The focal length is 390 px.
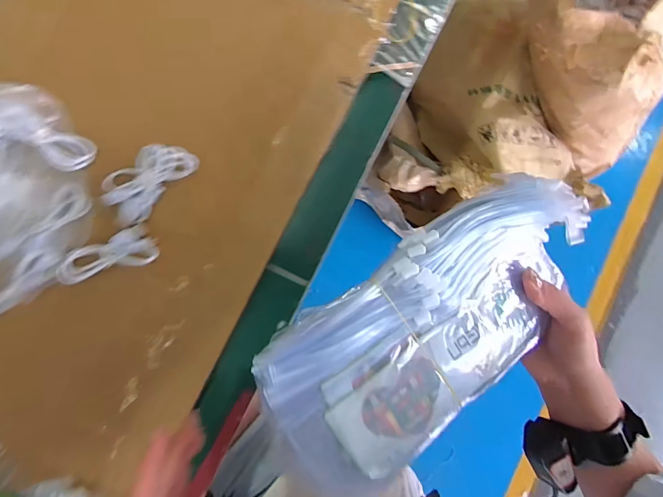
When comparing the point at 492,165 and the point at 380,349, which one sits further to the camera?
the point at 492,165

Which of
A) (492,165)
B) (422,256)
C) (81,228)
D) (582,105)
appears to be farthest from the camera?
(492,165)

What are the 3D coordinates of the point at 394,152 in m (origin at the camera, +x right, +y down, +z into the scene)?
(0.153, -0.235, 0.940)

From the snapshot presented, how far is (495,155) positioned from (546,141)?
15.5 centimetres

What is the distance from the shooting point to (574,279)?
1.211 m

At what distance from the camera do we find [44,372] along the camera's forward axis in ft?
1.034

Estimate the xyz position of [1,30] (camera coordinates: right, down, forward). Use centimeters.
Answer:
(-27.4, -18.2, 30.8)

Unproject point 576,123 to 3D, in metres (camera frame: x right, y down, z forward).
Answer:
(0.528, -0.271, 0.839)

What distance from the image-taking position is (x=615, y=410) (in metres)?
0.346

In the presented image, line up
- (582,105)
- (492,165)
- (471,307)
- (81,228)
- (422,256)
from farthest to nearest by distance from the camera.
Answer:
(492,165) > (582,105) > (81,228) > (471,307) > (422,256)

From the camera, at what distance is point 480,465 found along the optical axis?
105.4 cm

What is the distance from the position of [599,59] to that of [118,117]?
2.492 feet

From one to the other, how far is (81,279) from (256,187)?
162 mm

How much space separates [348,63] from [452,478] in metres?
1.131

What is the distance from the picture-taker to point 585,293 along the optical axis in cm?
118.7

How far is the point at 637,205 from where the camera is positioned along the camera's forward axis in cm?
118.0

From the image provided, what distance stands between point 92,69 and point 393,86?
27.7 centimetres

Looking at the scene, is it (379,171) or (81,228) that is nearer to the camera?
(81,228)

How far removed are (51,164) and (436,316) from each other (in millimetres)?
323

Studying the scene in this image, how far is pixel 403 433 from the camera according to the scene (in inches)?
11.04

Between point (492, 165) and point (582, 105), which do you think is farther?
point (492, 165)

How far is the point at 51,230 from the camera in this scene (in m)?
0.312

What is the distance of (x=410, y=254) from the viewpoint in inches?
10.00
